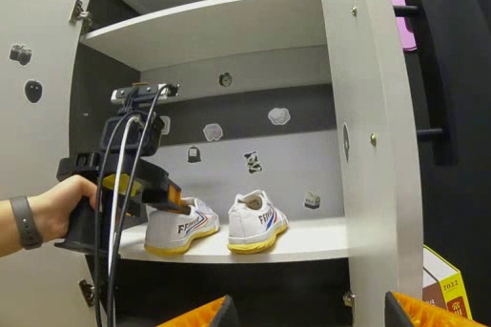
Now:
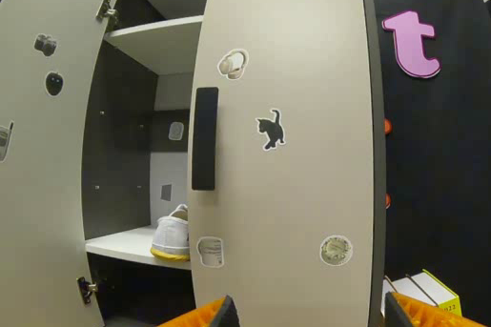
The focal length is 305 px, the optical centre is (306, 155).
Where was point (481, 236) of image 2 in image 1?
[484, 210]
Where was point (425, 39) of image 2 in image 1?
[408, 13]
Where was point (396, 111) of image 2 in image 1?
hidden
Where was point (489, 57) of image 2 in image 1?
[474, 28]
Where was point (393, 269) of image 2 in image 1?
hidden
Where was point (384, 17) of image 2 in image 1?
out of view
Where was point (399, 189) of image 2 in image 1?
hidden
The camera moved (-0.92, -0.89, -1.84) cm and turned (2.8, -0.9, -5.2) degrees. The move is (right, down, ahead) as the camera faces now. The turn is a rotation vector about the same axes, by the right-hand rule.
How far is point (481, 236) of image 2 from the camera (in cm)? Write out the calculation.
In image 1: (484, 210)
Lens distortion: too large to triangulate
Estimated depth ≈ 84.3 cm
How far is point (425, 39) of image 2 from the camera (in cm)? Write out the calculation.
In image 1: (408, 13)
Lens distortion: too large to triangulate
Estimated depth ≈ 95.1 cm
